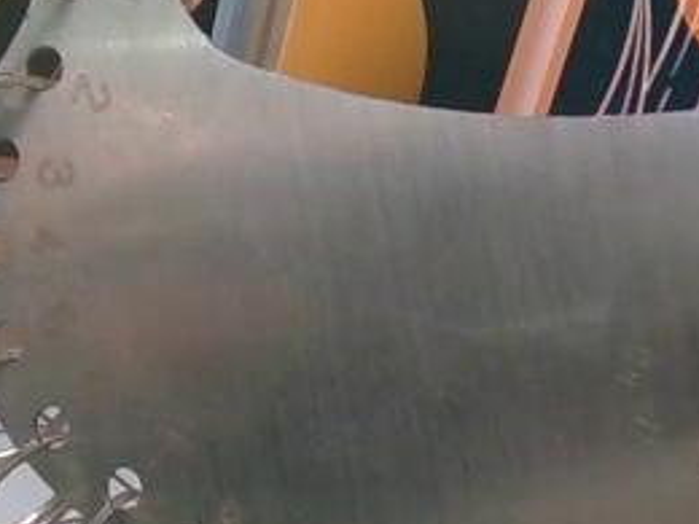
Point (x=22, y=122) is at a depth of 4 inches.
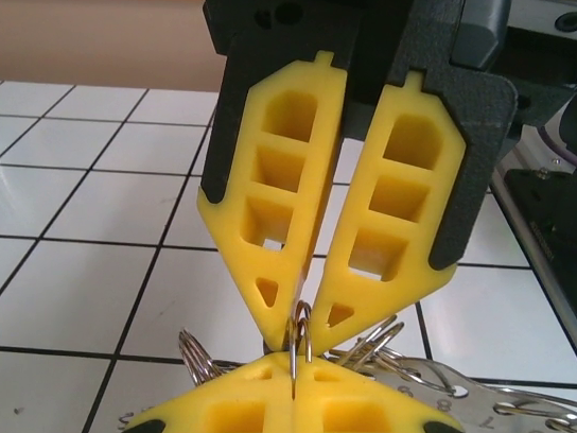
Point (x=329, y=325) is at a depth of 4 inches.
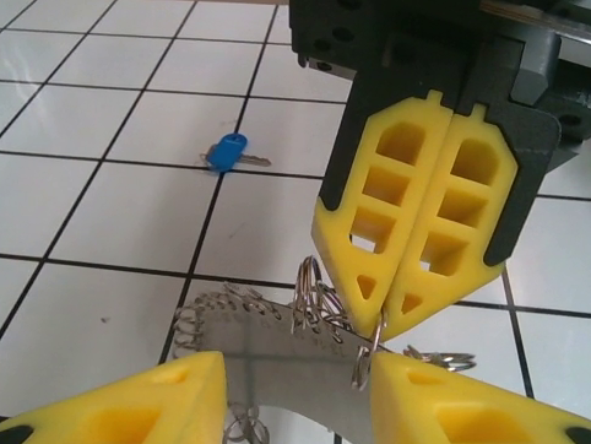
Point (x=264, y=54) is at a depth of 19 inches.
